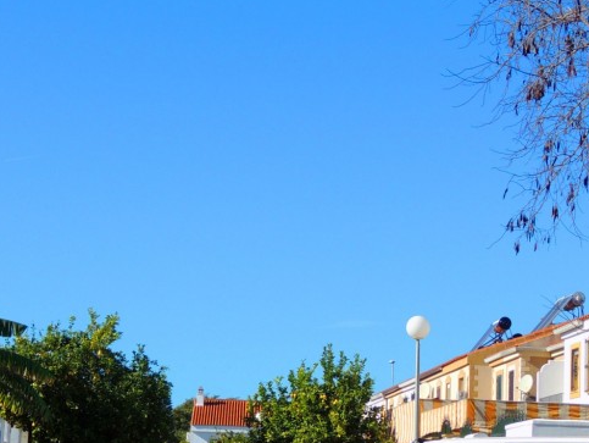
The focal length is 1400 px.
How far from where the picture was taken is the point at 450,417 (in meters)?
34.0

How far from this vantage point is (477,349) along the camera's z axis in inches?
2167

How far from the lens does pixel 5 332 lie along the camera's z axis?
92.1 feet

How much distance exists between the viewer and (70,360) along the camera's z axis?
1671 inches

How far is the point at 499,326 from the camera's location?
2263 inches

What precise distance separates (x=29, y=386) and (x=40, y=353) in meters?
11.7

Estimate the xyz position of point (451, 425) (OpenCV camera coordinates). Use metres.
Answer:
(3.78, 4.89, 33.46)

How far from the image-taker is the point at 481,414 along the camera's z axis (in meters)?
33.0

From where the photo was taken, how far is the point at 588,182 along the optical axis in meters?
14.3

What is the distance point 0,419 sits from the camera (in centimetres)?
2947

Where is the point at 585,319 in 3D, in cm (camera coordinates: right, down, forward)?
(916, 307, 4398)

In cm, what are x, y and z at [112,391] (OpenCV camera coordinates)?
(-552, 515, 4217)

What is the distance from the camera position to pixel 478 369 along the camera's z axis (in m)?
55.1

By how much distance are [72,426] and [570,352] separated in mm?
16247
